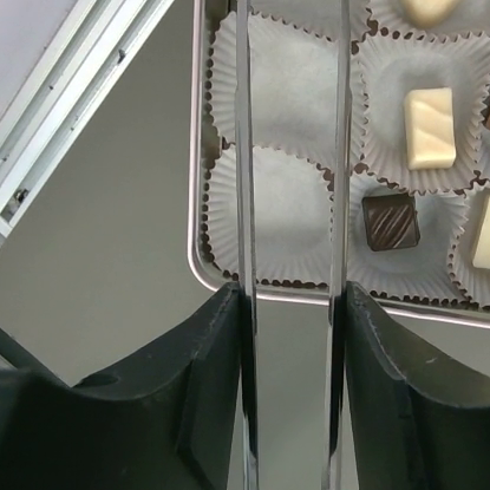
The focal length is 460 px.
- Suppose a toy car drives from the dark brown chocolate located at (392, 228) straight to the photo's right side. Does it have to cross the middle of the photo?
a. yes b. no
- b.
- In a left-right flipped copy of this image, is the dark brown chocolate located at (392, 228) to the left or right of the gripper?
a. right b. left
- b.
